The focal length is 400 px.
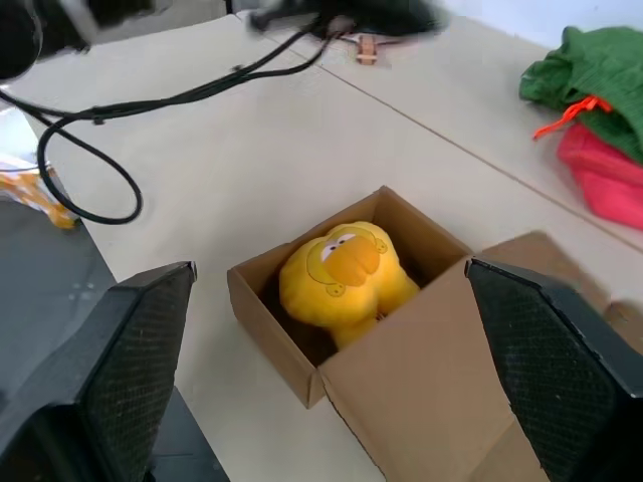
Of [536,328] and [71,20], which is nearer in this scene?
[536,328]

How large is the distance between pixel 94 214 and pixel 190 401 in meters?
0.222

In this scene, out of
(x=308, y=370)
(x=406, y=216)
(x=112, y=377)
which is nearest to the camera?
(x=112, y=377)

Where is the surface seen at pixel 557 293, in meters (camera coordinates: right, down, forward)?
(0.045, 0.011, 0.072)

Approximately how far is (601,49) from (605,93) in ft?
0.197

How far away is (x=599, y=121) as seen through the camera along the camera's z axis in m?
0.463

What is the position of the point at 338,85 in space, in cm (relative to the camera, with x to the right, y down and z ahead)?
(4.1, -21.8, 57.7)

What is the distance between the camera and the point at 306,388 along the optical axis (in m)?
0.231

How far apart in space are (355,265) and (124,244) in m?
0.220

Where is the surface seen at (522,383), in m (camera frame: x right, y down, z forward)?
(0.042, 0.029, 0.077)

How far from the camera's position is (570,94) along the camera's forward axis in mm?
525

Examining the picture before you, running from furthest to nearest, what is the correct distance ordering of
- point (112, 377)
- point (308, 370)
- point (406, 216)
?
point (406, 216) → point (308, 370) → point (112, 377)

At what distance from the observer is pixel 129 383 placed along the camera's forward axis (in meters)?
0.065

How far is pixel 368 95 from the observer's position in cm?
56.4

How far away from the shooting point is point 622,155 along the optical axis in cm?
42.8

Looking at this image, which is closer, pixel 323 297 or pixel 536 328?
pixel 536 328

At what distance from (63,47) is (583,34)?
1.890 feet

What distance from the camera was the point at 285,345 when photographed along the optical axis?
0.749 feet

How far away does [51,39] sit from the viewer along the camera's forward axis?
23.5 centimetres

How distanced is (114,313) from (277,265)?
221 mm

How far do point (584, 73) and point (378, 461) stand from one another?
1.736ft

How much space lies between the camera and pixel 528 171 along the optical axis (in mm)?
452
